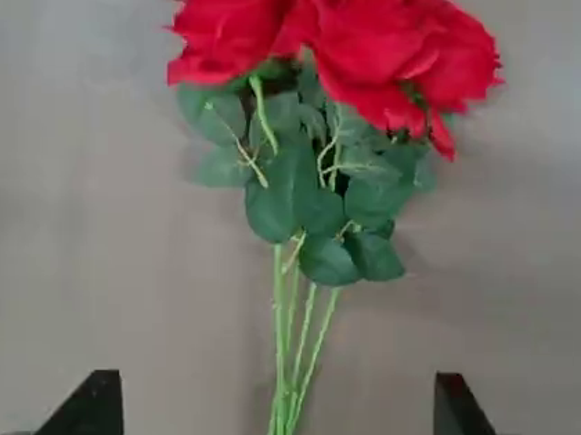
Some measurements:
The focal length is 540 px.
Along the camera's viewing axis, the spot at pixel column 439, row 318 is 408 millimeters out.
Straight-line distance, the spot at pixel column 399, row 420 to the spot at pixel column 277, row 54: 297 millimeters.
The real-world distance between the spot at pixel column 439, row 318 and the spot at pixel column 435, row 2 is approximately 228 millimeters.
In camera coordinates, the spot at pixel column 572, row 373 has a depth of 411 millimeters.
